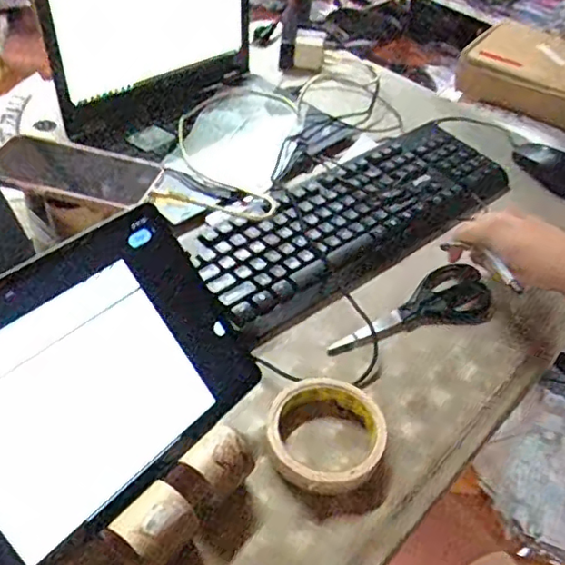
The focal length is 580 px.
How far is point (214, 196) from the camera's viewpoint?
2.239 ft

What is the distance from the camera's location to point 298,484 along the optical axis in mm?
425

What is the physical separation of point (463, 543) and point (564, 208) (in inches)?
30.67

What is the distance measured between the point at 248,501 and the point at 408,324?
0.782 ft

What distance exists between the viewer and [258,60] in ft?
3.393

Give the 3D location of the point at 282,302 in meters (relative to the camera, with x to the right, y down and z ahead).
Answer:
(0.000, 0.019, 0.553)

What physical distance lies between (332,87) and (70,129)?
0.388 m

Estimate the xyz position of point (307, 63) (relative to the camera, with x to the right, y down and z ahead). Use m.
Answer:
(0.040, -0.349, 0.924)

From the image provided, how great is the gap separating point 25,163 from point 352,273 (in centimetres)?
32.5

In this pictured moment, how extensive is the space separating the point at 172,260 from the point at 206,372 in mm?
90

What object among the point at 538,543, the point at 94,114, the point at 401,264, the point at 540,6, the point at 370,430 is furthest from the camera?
the point at 540,6

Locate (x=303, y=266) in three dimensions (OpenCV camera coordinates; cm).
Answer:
(2.1, -1.6, 58.3)

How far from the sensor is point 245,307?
0.537m

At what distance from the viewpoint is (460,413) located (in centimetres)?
49.9

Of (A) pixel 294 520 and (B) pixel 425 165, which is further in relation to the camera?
(B) pixel 425 165

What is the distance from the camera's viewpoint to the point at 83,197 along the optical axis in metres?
0.488

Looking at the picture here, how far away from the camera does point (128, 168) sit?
0.529 meters

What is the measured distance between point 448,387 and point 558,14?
2.481 m

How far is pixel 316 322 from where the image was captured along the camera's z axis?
1.819ft

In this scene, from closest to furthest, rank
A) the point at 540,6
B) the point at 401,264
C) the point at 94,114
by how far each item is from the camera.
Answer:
1. the point at 401,264
2. the point at 94,114
3. the point at 540,6

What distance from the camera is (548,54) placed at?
3.349 feet

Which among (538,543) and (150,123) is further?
(538,543)

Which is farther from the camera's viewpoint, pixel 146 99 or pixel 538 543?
pixel 538 543
